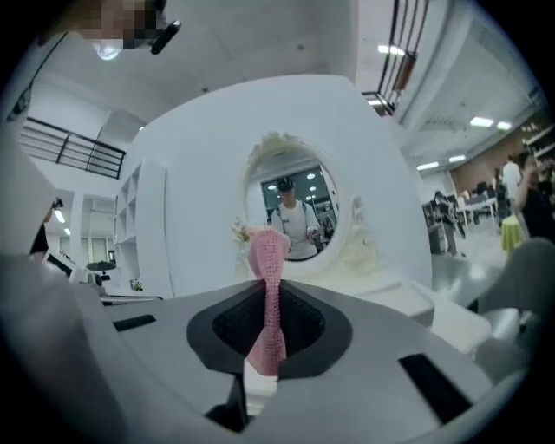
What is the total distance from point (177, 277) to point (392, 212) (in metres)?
1.38

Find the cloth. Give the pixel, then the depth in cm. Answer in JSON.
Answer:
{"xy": [270, 287], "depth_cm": 9.8}

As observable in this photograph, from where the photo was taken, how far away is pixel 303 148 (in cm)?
62.1

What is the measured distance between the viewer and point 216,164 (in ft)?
2.56

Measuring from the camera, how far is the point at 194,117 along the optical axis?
3.247ft

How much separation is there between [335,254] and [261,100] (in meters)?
1.09

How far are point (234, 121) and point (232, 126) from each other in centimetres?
4.1

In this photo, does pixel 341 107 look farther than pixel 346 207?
Yes

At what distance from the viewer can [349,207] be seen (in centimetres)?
50.9

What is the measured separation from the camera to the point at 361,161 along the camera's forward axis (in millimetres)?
526

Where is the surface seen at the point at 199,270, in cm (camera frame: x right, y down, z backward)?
(-49.5, 33.3, -73.5)

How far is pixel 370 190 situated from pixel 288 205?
0.39 m

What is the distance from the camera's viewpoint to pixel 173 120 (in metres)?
1.16

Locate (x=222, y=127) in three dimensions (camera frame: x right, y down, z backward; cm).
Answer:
(-40.0, -66.9, -81.9)

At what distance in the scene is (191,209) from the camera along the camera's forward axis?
809 millimetres

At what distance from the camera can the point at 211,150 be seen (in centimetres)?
81.7

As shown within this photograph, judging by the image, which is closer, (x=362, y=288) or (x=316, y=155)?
(x=362, y=288)

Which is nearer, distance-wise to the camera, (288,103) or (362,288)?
(362,288)
